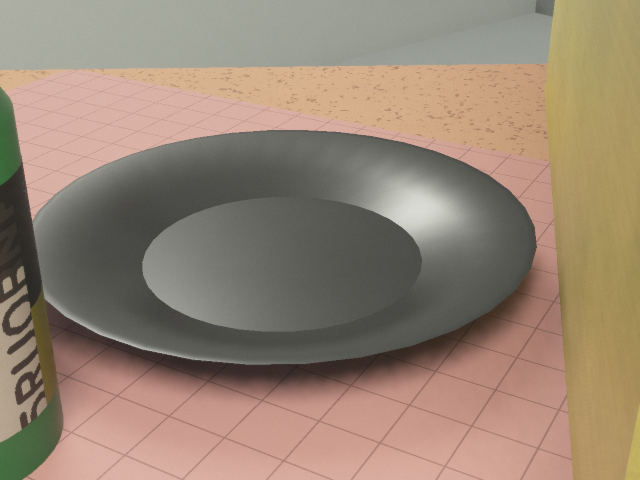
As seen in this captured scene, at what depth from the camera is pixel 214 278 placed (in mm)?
329

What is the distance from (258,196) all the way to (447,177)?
0.258ft

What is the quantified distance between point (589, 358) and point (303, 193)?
7.15 inches

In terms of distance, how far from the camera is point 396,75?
1.807 feet

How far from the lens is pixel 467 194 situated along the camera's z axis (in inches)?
14.39

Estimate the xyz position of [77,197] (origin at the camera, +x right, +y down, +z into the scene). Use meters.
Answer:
(-0.093, -0.016, 0.359)

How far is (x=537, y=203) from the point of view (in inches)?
15.48

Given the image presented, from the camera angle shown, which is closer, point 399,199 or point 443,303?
point 443,303

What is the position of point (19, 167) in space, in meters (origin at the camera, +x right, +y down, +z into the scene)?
(-0.072, -0.017, 0.224)

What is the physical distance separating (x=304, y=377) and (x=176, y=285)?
0.067 m

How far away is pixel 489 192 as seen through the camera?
36.1cm

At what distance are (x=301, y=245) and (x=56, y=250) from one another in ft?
0.292

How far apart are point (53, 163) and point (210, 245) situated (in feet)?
0.399

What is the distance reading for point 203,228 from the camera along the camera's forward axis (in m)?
0.364

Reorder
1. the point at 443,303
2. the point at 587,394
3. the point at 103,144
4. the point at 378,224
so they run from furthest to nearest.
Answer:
1. the point at 103,144
2. the point at 378,224
3. the point at 443,303
4. the point at 587,394

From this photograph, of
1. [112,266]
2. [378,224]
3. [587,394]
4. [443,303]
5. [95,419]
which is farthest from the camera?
[378,224]

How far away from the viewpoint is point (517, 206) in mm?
347

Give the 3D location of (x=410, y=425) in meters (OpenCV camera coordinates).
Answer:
(0.026, 0.053, 0.263)

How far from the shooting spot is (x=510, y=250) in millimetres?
321

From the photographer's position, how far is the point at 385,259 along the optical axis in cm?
34.1

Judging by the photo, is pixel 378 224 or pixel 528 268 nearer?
pixel 528 268

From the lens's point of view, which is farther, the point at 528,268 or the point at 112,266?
the point at 112,266

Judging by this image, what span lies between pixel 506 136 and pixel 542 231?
0.343 ft
